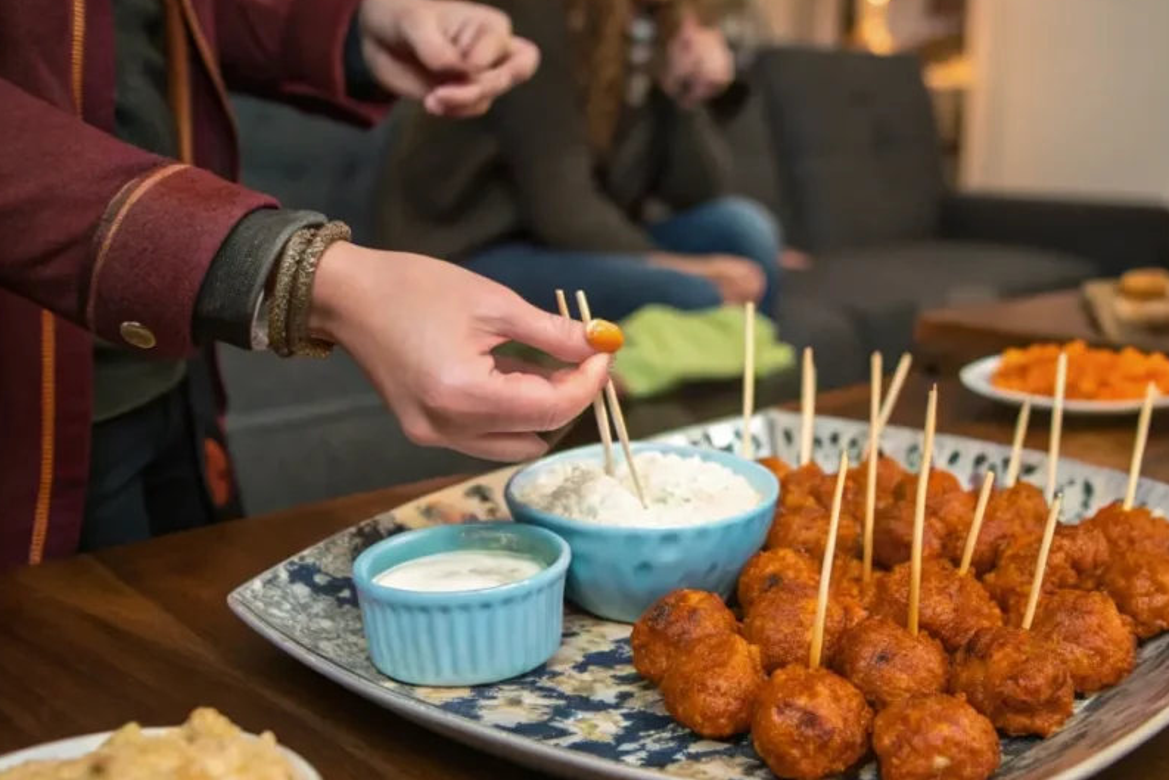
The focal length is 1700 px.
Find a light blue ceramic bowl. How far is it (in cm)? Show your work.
Location: (653, 550)
Opposite edges: (518, 521), (764, 533)
Apparent size = sqrt((764 - 518)**2 + (533 - 521)**2) = 246 px
Actual size ~ 11.7 cm
Depth = focal length * actual size / apparent size = 1700 * 11.7 / 246 = 80.9 cm
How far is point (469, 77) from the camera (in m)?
1.013
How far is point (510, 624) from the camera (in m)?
0.732
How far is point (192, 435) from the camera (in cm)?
108.2
